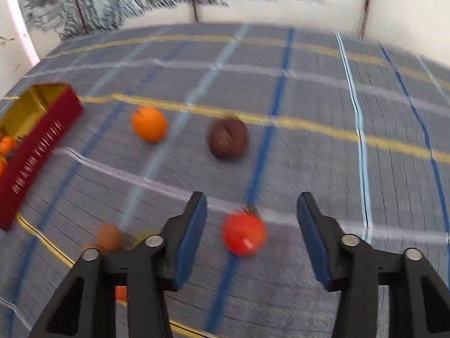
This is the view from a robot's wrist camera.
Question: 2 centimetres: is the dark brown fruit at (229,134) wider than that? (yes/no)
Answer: Yes.

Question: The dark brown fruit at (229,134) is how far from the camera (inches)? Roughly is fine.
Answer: Roughly 8 inches.

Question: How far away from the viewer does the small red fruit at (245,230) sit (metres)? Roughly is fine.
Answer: Roughly 0.14 metres.

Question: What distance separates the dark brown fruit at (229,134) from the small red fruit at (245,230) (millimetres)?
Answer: Roughly 92 millimetres.

